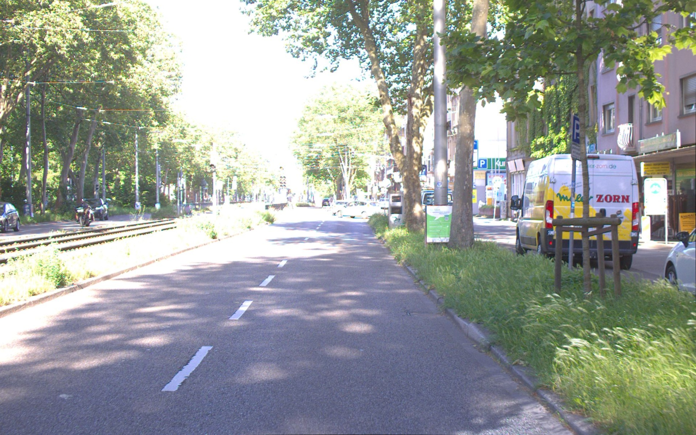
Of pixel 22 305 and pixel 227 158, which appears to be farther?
pixel 227 158

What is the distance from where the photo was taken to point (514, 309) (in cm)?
1231

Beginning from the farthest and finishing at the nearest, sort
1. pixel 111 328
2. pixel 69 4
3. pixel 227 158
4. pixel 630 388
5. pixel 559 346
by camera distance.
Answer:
pixel 69 4, pixel 227 158, pixel 111 328, pixel 559 346, pixel 630 388

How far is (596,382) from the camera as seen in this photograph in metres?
8.63

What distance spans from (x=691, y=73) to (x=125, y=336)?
3488 cm

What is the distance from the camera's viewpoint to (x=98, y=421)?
8.27 metres

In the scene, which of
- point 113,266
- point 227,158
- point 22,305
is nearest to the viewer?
point 22,305

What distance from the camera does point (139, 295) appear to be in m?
18.8

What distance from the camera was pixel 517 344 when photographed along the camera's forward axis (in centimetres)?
1148

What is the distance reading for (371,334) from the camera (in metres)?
13.7

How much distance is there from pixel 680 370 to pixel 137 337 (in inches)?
255

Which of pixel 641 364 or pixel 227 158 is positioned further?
pixel 227 158

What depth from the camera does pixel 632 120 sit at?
5366 cm

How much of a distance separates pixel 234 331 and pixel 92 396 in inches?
183

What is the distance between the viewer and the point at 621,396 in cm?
804

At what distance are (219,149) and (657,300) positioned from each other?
42.4 metres

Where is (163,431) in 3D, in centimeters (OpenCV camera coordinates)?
(-118, 140, 800)

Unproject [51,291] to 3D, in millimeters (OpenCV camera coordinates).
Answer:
(-4252, 1127, 17943)

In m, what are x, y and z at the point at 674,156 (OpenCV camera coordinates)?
(12.42, -2.14, 46.91)

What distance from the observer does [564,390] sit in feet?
30.1

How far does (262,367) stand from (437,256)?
15.3 meters

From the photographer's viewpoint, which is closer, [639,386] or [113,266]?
[639,386]

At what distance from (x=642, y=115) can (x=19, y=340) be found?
42.9 m
